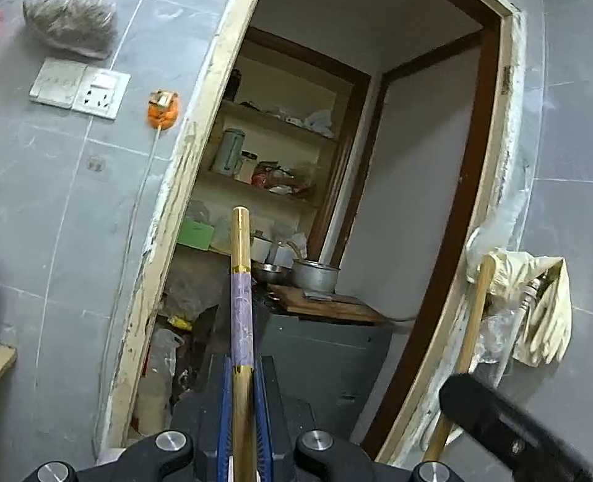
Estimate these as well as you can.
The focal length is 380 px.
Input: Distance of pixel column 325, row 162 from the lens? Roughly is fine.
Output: around 2120 mm
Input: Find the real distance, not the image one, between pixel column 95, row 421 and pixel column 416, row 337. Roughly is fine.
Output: around 814 mm
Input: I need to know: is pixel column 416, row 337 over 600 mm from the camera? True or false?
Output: true
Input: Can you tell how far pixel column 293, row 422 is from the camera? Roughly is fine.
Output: around 85 mm
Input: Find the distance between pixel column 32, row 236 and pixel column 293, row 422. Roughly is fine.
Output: around 660 mm
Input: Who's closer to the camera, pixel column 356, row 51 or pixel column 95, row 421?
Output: pixel column 95, row 421
